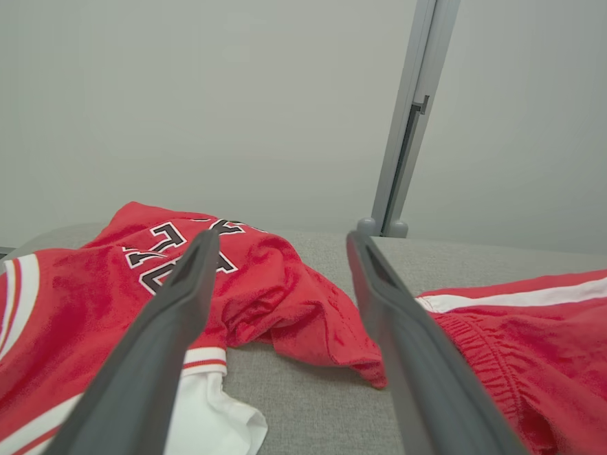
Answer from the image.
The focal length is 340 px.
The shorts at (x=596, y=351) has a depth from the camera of 21 cm.
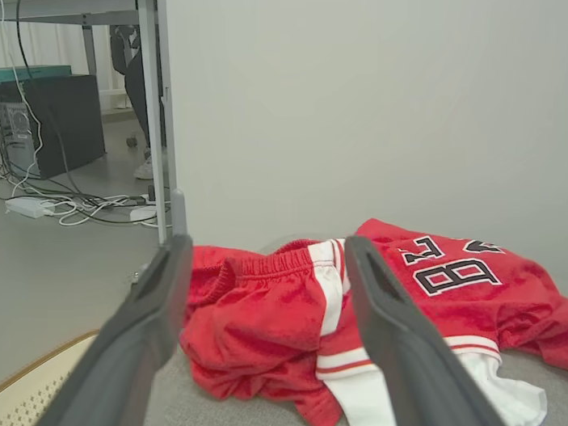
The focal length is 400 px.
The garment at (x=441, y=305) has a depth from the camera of 33 cm.
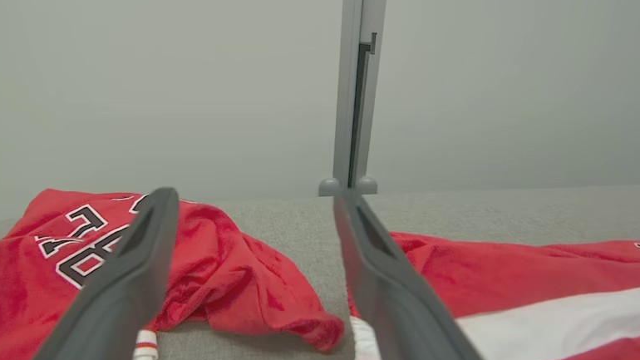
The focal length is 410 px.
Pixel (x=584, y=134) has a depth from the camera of 82 cm.
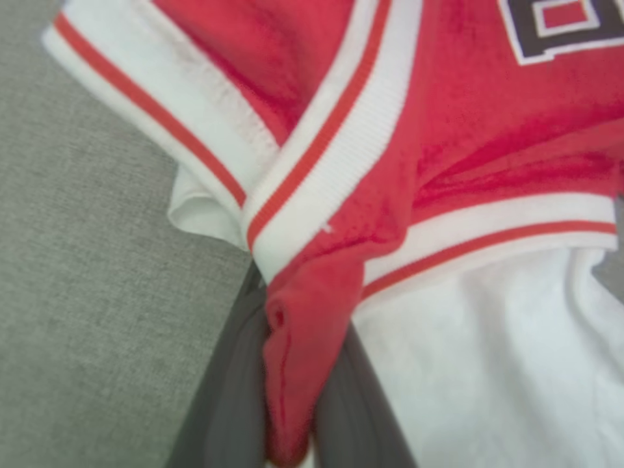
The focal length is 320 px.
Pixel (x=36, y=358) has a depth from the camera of 11 cm.
